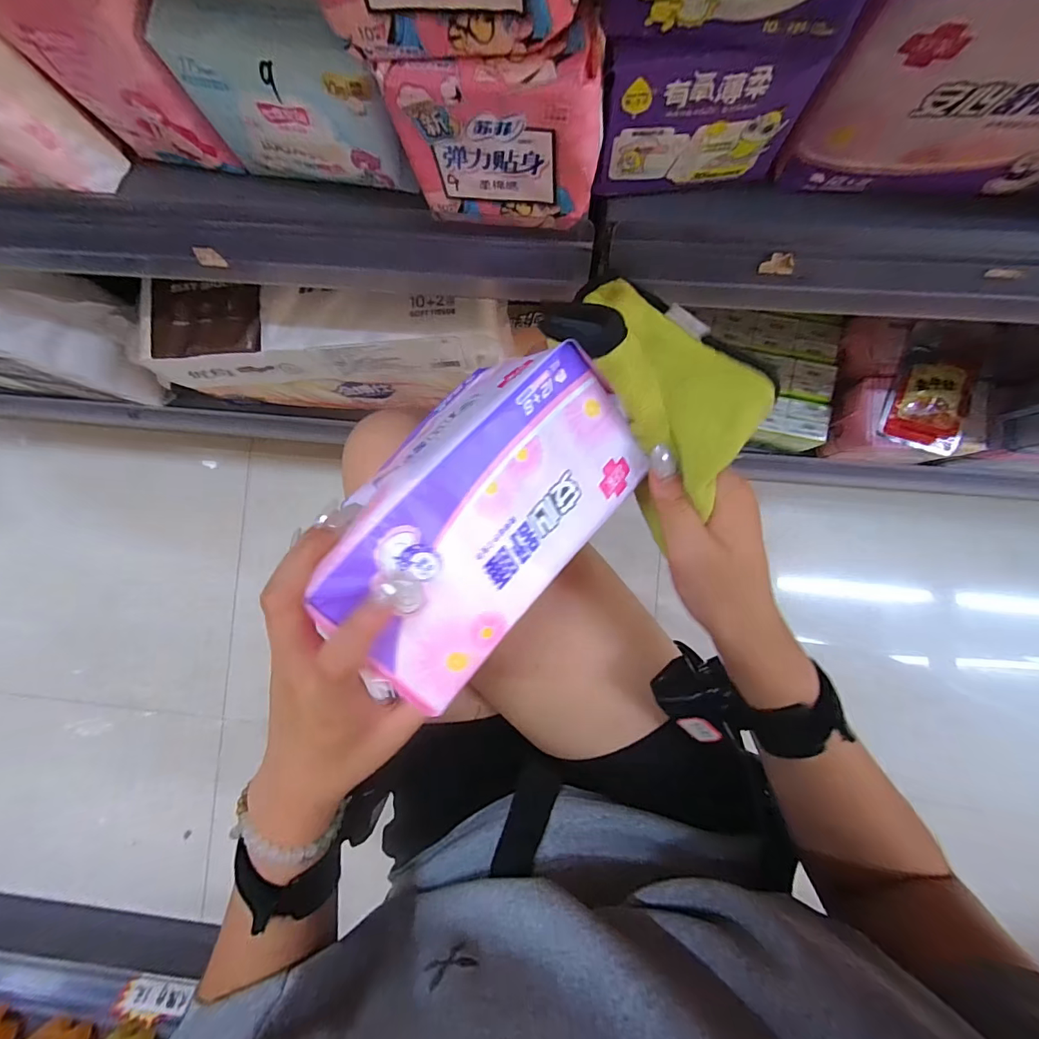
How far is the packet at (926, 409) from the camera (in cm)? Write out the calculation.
Edges: (941, 362), (916, 449)
Actual size ≈ 10.7 cm
Size in the image = √((941 − 916)² + (449 − 362)²) = 91 px
Focal length ≈ 460 px
Distance = focal length × actual size ÷ size in the image = 460 × 10.7 ÷ 91 = 54.1 cm
